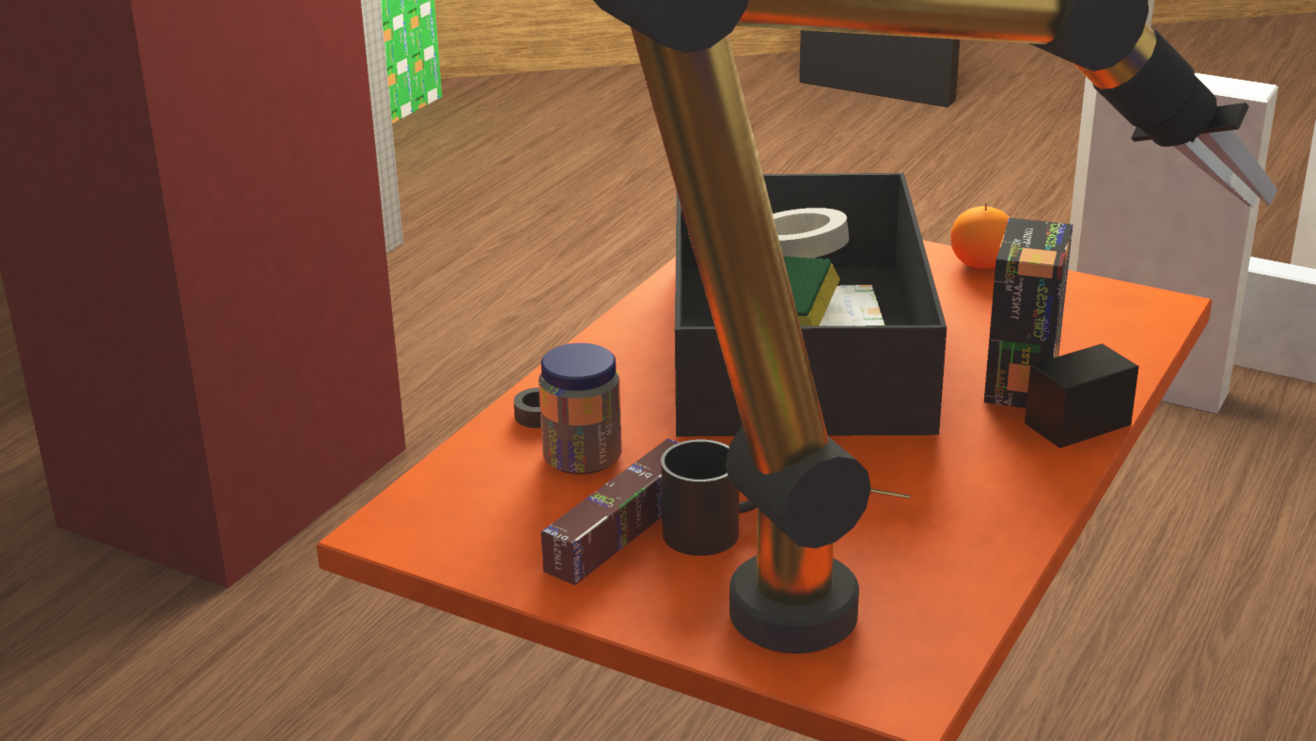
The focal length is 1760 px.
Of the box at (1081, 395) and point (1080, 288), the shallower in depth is the box at (1081, 395).
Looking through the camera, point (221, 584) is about 3.04 meters away.
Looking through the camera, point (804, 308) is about 1.80 meters away.
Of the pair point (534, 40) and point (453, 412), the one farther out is point (534, 40).
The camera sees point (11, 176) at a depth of 2.84 meters.
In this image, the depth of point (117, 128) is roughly 2.66 meters.
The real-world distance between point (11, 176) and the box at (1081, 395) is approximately 1.88 meters.
